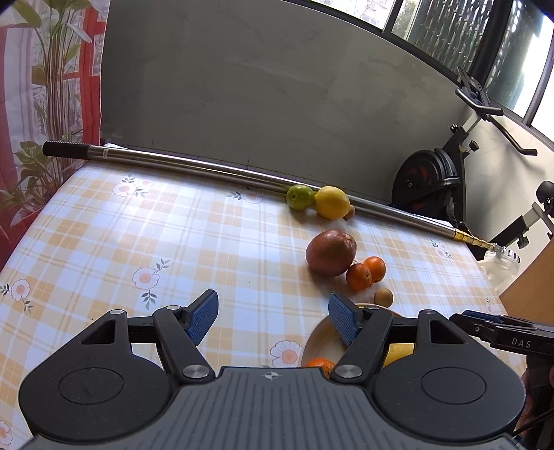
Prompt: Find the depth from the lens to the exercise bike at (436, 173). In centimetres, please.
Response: 111.9

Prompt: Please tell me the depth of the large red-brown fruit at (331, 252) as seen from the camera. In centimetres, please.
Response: 32.0

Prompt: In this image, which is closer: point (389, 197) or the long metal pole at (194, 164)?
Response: long metal pole at (194, 164)

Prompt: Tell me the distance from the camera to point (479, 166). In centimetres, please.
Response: 109.3

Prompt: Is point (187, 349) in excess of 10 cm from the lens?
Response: No.

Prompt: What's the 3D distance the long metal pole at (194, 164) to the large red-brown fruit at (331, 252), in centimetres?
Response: 27.5

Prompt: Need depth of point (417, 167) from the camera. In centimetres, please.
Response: 127.0

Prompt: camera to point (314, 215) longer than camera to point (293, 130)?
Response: No.

